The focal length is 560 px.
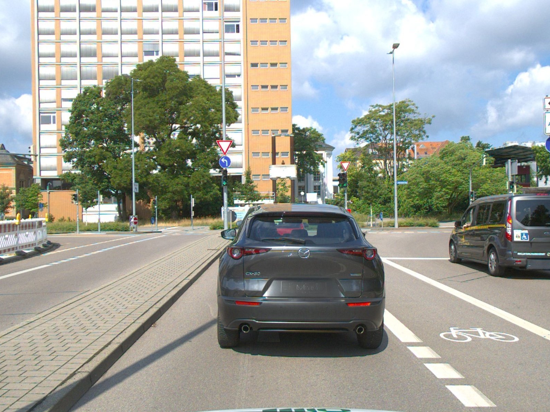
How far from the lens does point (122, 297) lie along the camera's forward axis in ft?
27.7

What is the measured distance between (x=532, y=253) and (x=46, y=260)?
13924 millimetres

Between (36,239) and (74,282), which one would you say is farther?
(36,239)

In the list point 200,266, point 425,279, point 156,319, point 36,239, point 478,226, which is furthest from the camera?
point 36,239

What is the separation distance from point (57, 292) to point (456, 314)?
270 inches

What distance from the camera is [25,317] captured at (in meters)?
7.70

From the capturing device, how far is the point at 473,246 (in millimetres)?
14158

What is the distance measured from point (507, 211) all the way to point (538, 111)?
9.75 metres

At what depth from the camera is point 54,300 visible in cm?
927

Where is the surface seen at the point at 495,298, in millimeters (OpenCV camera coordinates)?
(3702, 1485, 9293)

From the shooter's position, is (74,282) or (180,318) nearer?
(180,318)

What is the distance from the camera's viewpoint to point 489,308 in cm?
845

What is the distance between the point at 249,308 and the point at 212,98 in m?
67.9

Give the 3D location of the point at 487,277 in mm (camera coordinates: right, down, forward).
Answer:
(4617, 1493, 12063)

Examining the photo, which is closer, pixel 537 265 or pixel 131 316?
pixel 131 316

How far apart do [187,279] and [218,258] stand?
5373 mm

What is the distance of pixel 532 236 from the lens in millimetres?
11923

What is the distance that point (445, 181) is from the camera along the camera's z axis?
5624 centimetres

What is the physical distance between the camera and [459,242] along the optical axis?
15174 mm

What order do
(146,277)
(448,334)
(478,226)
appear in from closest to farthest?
1. (448,334)
2. (146,277)
3. (478,226)

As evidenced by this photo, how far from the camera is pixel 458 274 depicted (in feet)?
41.6

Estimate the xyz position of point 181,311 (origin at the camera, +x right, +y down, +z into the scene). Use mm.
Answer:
(-1347, 1453, 8007)

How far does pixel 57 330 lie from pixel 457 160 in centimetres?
5533
